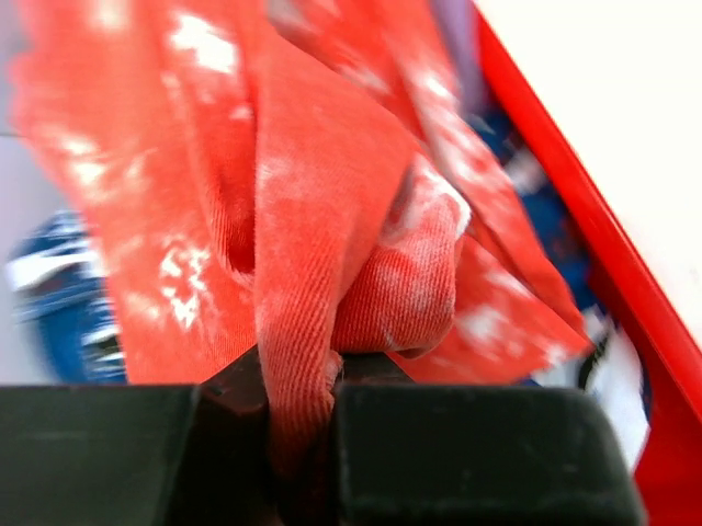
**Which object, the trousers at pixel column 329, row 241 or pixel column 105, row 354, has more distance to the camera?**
Pixel column 105, row 354

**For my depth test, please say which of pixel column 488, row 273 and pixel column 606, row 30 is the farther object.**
Pixel column 606, row 30

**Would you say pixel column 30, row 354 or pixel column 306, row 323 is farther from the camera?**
Pixel column 30, row 354

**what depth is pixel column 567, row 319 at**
171 mm

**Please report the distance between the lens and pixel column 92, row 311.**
257 mm

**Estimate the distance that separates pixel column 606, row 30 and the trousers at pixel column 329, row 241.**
233 mm

